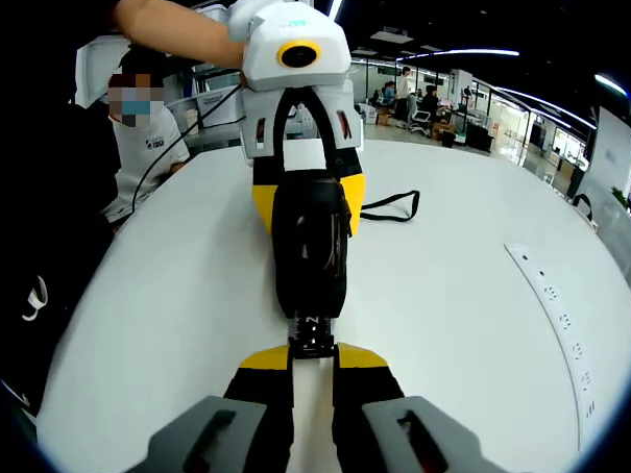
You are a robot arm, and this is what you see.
- If I'm looking through this camera, how far away is the spot at [173, 290]?
- In this image, the depth of the spot at [173, 290] is roughly 169 millimeters.
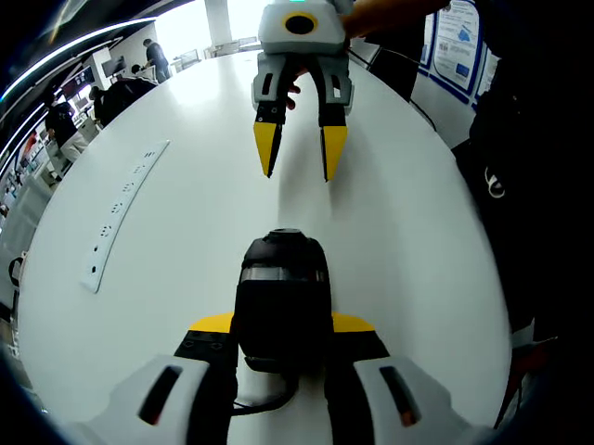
- If I'm looking through this camera, how far away is the spot at [165, 204]?
- In this image, the depth of the spot at [165, 204] is roughly 213 millimeters.
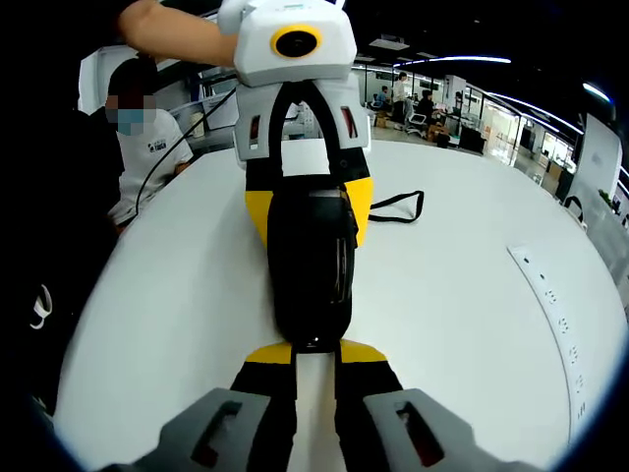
- If I'm looking through this camera, how far away is the spot at [217, 313]?
- In this image, the depth of the spot at [217, 313] is roughly 142 millimeters.
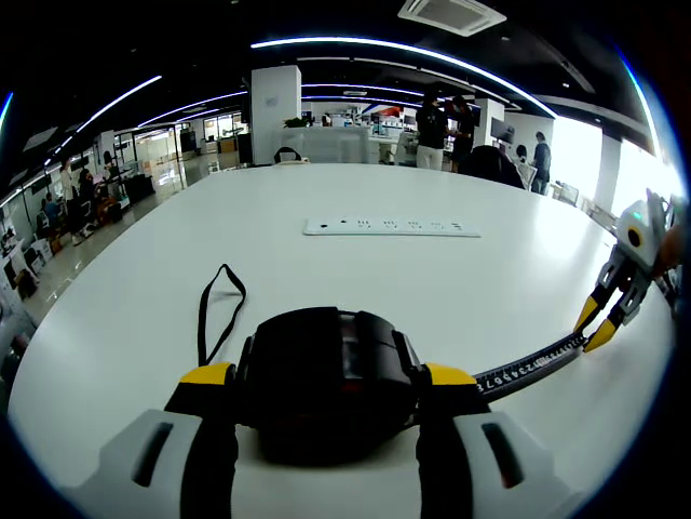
- If I'm looking through this camera, how far away is the spot at [174, 124]?
- In this image, the depth of the spot at [174, 124] is roughly 4243 millimeters.
